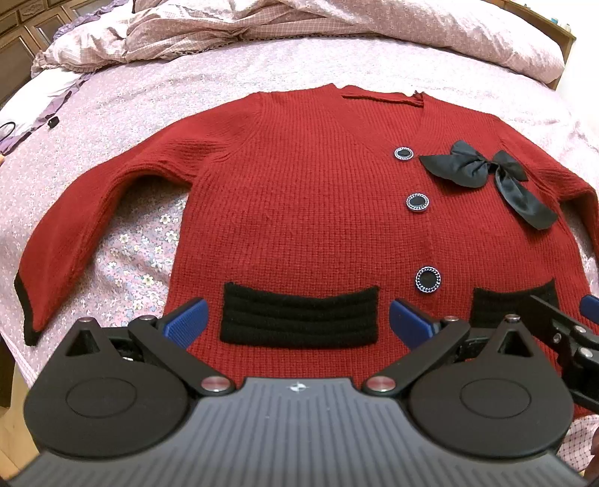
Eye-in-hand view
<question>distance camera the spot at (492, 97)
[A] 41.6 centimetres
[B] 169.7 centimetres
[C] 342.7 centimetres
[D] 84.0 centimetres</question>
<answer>[A]</answer>
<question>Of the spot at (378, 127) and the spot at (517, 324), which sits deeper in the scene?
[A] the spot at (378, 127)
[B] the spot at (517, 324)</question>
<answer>[A]</answer>
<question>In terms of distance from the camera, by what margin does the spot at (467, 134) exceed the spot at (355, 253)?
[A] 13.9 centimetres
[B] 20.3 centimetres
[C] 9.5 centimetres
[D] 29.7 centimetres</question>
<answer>[C]</answer>
